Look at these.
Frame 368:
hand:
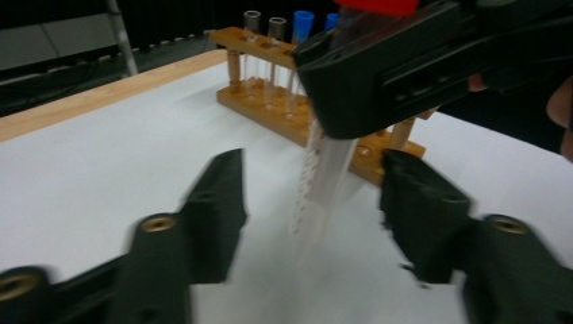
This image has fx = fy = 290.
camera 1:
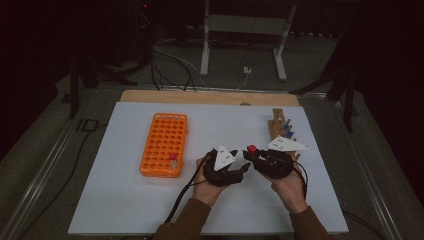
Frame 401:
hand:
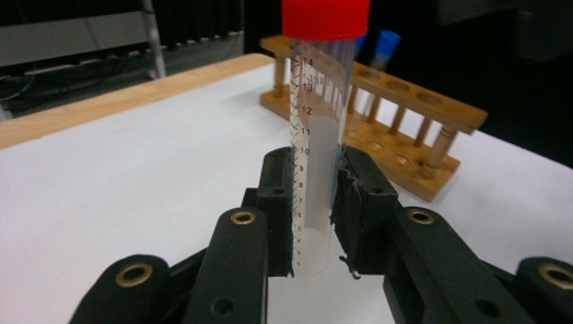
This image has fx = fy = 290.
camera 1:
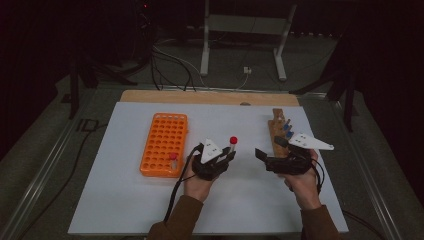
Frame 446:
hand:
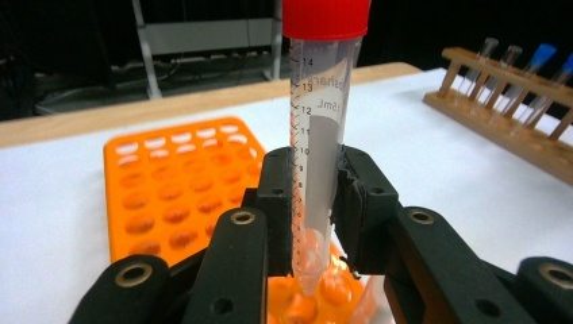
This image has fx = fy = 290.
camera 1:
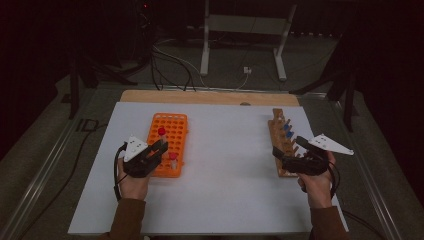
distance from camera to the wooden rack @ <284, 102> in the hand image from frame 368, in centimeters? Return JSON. {"result_cm": 35.0}
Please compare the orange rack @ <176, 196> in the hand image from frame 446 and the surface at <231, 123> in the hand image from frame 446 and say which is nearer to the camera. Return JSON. {"result": "orange rack @ <176, 196> in the hand image from frame 446"}
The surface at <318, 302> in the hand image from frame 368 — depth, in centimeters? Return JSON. {"result_cm": 18.5}
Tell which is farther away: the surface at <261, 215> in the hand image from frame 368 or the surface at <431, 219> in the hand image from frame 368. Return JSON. {"result": "surface at <261, 215> in the hand image from frame 368"}
